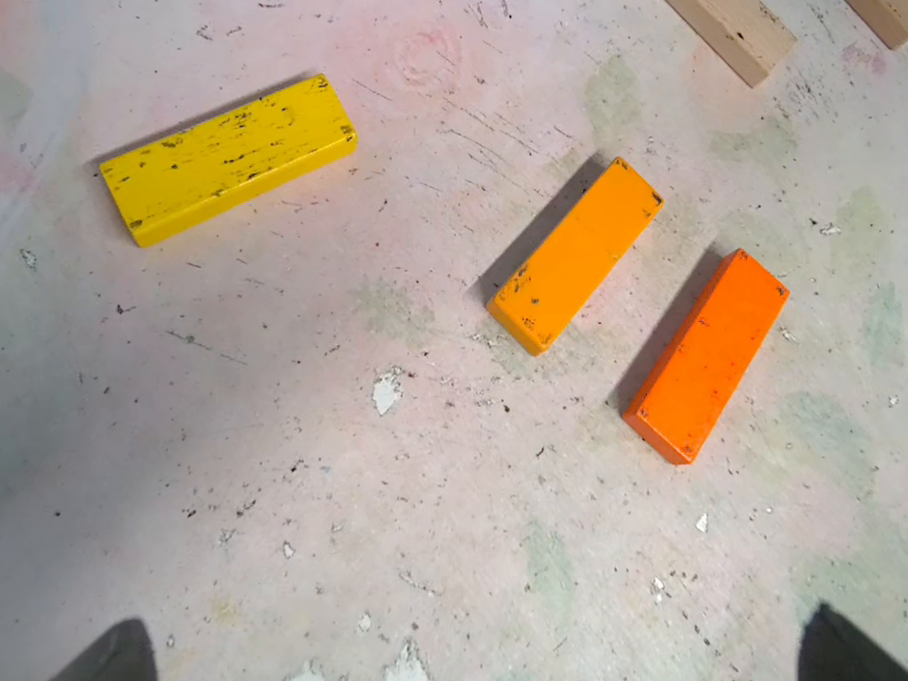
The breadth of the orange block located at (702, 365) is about 1.2 in.
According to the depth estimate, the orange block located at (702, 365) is 10.5 in from the camera.
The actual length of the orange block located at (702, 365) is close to 3.5 in.
